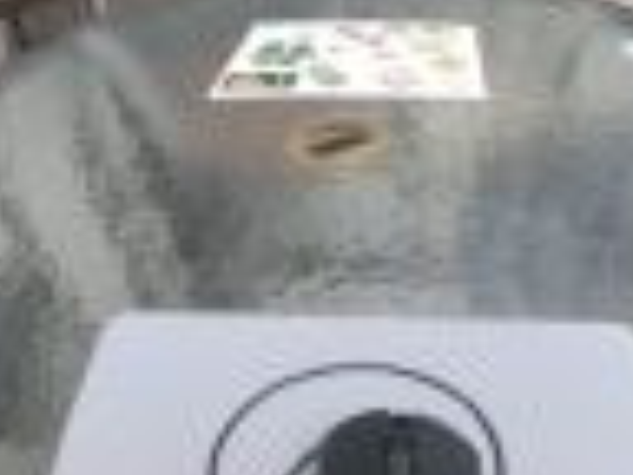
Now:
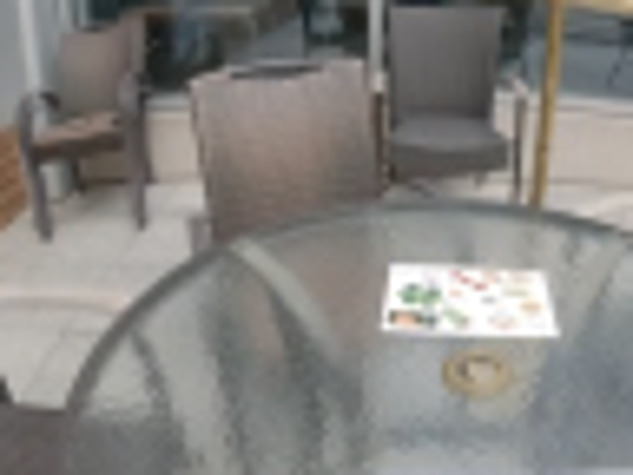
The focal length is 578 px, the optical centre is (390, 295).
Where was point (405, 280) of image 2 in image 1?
[266, 39]
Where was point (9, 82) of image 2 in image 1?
out of view
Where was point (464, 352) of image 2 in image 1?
[328, 119]
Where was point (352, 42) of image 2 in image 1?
out of view
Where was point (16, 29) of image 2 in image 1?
out of view
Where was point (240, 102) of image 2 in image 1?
out of view
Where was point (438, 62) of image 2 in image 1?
out of view
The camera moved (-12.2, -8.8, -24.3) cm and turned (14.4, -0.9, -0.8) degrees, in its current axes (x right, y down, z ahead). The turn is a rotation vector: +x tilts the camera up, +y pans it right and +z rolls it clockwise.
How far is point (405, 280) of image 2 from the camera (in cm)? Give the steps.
Match in image 1: (266, 39)
Lens distortion: too large to triangulate
Depth ~ 78.5 cm
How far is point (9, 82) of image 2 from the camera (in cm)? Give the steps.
Match in image 1: out of view, so can't triangulate
Depth ~ 249.4 cm
